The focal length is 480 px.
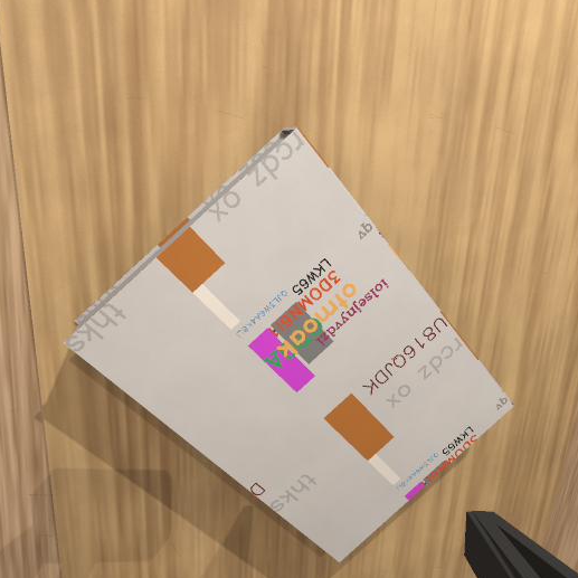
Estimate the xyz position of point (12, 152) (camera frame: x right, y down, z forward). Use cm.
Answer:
(-12.8, -6.3, 22.5)

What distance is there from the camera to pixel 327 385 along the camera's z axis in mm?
263

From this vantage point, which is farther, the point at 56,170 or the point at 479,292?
the point at 479,292

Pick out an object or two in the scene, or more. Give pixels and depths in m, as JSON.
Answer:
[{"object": "book", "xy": [294, 349], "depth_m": 0.252}]

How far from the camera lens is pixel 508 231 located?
297 mm

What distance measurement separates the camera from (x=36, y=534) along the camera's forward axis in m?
0.284

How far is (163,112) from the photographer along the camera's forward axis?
0.764ft

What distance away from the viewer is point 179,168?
0.242 m

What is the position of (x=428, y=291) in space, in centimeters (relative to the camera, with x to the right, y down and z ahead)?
(8.6, 0.1, 29.6)

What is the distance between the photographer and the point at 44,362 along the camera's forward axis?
254 millimetres

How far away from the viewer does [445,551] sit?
0.365m

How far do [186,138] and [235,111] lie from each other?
0.091 feet

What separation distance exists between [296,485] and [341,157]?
7.33 inches

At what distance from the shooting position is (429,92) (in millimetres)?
261

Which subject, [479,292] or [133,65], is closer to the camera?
[133,65]

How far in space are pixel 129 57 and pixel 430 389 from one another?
234mm

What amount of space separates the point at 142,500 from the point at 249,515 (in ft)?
0.227

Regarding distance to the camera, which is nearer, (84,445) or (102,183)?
(102,183)
